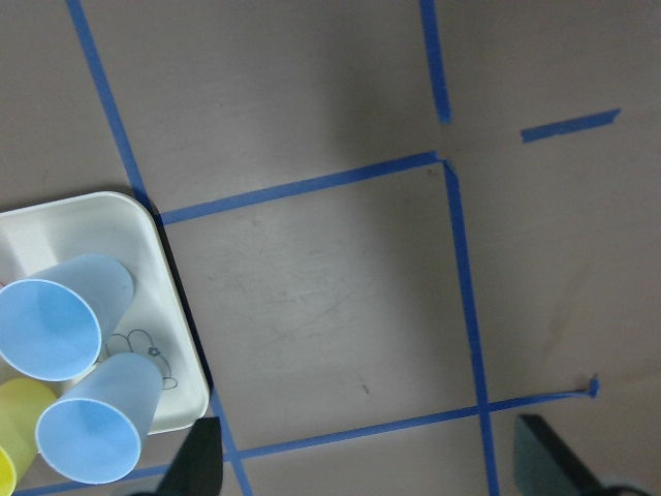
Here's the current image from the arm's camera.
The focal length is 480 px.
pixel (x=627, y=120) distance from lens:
36.0 cm
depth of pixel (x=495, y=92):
35.4 cm
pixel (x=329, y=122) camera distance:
36.0 cm
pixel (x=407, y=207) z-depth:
38.2 cm
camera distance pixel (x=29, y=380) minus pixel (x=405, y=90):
7.2 cm
